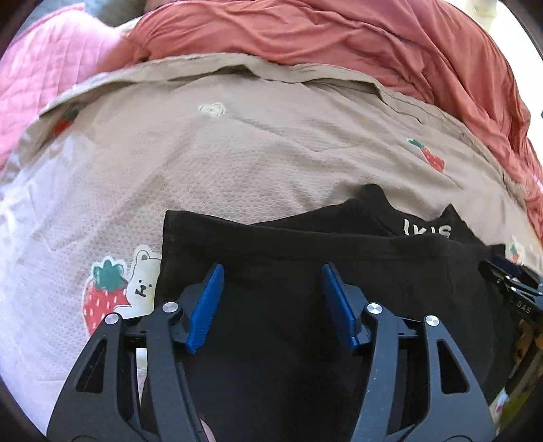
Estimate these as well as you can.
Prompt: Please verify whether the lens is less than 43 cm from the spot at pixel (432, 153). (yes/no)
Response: Yes

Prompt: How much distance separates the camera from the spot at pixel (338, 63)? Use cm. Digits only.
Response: 29.5

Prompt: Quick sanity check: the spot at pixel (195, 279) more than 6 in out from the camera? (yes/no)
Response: No

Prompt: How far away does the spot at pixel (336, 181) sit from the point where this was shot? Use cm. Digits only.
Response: 17.8

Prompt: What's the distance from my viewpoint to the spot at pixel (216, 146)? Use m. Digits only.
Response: 0.186

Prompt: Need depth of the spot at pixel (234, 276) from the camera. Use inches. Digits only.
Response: 4.4

